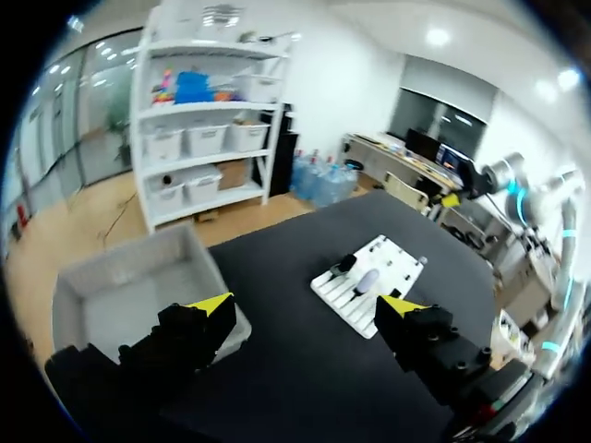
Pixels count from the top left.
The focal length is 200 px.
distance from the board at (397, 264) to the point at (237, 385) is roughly 44 centimetres
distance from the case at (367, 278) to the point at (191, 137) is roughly 141 centimetres
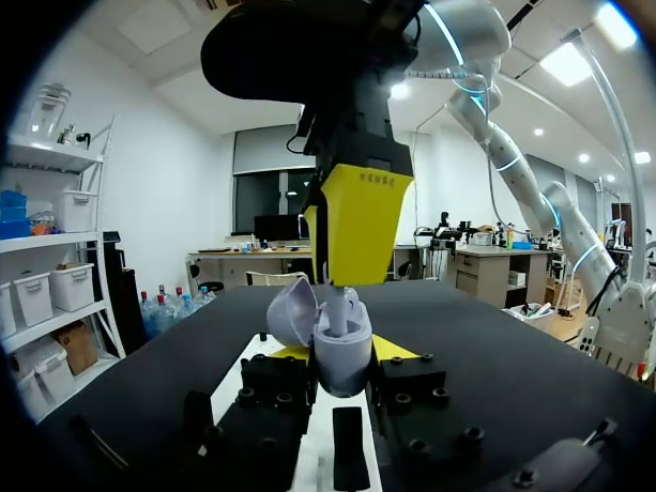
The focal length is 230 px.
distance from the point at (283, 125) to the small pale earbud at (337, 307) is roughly 340 centimetres
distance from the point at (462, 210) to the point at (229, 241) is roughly 320 centimetres
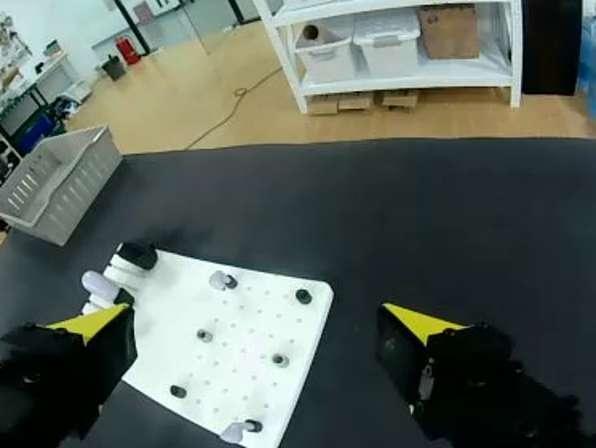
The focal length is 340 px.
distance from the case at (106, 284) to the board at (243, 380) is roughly 18 centimetres
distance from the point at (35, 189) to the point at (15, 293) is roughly 33 centimetres
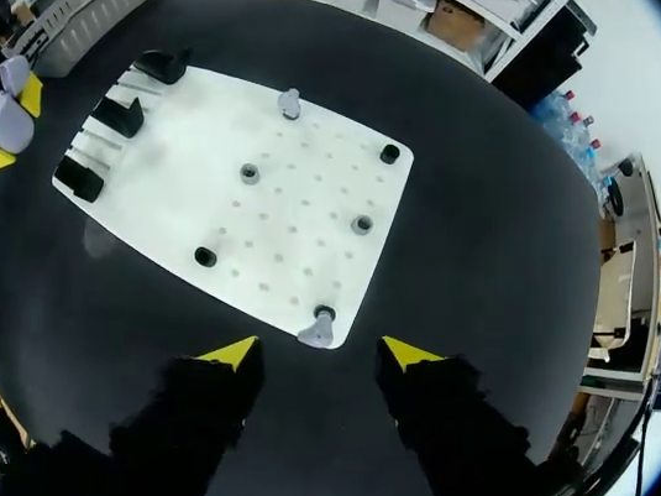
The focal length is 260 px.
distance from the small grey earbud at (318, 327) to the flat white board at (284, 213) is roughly 8 centimetres
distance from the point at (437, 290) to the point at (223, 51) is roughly 29 centimetres
